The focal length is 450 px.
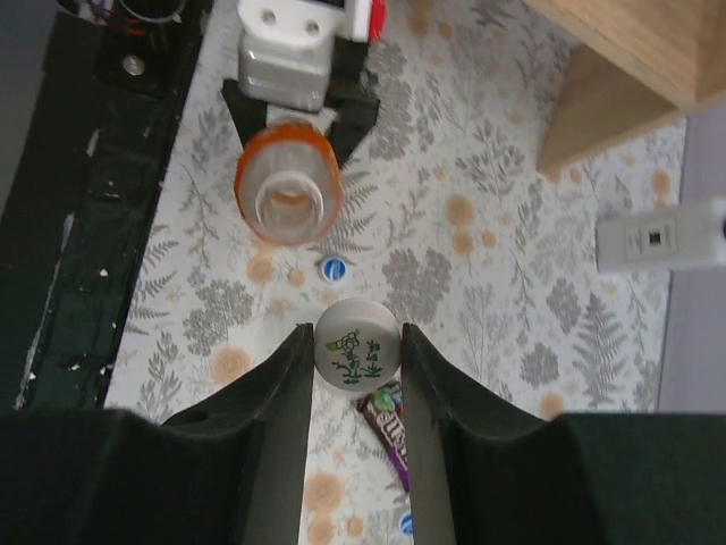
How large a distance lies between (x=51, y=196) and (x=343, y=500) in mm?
432

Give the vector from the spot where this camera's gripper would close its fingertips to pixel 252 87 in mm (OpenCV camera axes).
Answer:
(-51, -108, 60)

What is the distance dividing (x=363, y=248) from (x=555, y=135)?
1.001 ft

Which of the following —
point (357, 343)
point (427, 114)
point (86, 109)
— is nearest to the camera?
point (357, 343)

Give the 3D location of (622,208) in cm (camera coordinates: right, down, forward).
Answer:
(37.6, -10.0, 64.3)

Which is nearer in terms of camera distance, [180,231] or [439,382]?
[439,382]

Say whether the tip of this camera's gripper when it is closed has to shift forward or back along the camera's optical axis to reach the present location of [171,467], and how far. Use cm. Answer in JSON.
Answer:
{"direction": "back", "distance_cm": 11.0}

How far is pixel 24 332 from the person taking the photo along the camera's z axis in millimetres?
410

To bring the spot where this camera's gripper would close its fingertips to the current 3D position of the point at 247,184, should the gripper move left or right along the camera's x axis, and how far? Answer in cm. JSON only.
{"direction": "left", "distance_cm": 5.5}

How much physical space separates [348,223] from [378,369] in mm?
377

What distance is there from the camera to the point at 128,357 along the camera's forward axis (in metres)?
0.435

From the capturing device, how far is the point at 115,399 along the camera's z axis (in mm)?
430

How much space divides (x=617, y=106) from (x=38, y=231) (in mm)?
614

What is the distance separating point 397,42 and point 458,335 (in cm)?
36.9

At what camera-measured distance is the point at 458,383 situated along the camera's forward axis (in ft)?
0.308

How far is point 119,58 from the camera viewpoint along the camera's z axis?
0.446m

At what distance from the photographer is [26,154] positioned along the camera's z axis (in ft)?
1.376

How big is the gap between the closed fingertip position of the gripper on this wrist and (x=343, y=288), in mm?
358

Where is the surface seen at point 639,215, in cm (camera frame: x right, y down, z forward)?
(34.9, -7.9, 55.9)

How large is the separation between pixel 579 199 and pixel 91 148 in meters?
0.600

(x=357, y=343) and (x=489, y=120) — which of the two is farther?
(x=489, y=120)

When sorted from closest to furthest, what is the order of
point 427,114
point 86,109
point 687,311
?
point 86,109 < point 427,114 < point 687,311

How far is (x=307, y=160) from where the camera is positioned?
0.217 metres

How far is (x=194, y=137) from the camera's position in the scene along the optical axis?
0.466m

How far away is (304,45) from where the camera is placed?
0.201 metres

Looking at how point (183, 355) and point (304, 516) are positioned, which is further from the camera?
point (183, 355)

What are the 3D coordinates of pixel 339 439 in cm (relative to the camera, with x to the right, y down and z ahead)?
(-2.6, 18.0, 49.5)
